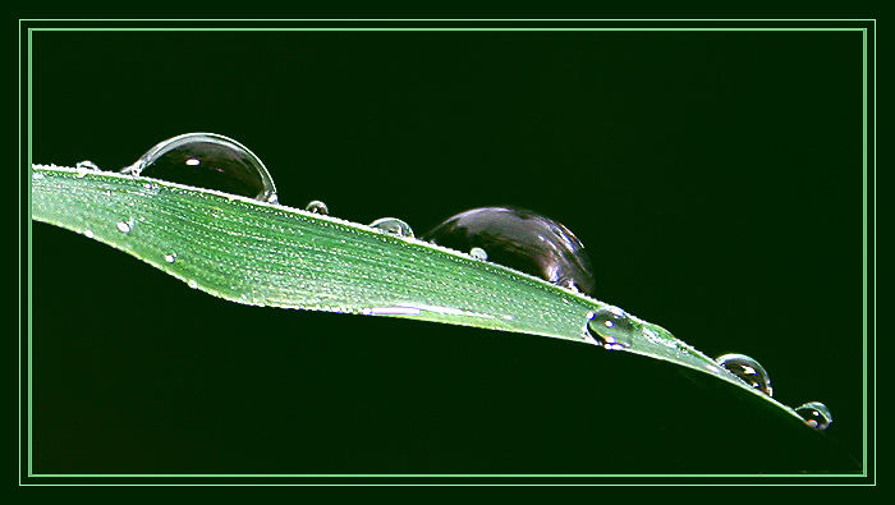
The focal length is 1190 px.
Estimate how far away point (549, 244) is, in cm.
3.8
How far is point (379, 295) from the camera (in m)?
0.03
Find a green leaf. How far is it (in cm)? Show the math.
Position in the image: (319, 261)
Opposite edges: (31, 191), (792, 414)
Apparent size = √((792 - 31)² + (414 - 191)²) = 793 px
Physical size ≈ 2.0 cm
Depth = focal length × physical size / apparent size = 1190 × 2.0 / 793 = 3.0 cm
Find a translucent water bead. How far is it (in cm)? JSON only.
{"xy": [519, 243], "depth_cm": 3.7}
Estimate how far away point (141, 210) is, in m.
0.03
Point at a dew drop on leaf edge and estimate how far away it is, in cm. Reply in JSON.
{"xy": [207, 165], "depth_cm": 3.7}
